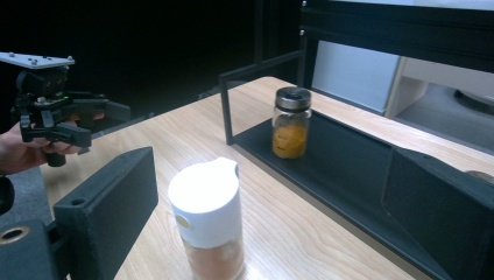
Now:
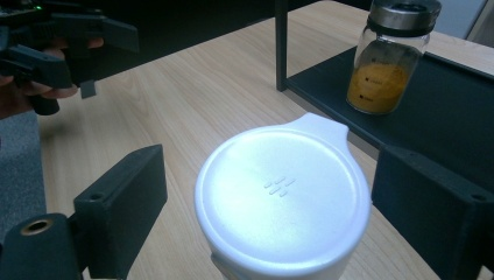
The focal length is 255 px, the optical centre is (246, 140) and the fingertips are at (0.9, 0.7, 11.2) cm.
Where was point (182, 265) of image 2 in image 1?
[160, 262]
